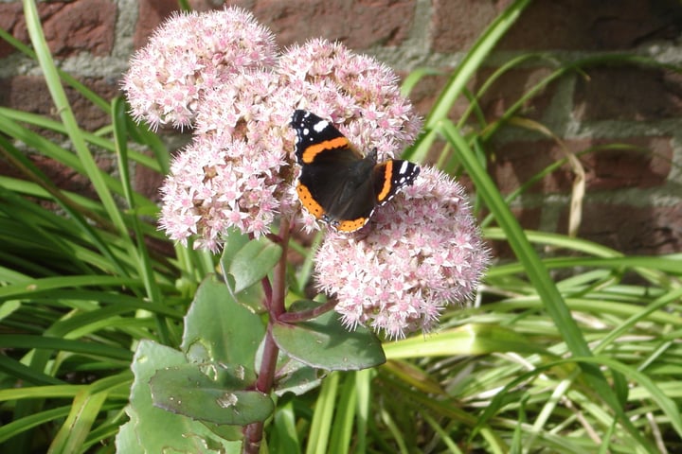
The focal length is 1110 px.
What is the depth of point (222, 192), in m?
0.461
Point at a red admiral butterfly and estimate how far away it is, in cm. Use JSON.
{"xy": [343, 175], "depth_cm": 45.8}
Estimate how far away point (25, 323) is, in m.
0.669
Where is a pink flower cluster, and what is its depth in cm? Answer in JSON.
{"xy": [265, 169], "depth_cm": 46.2}
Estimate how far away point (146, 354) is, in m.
0.513
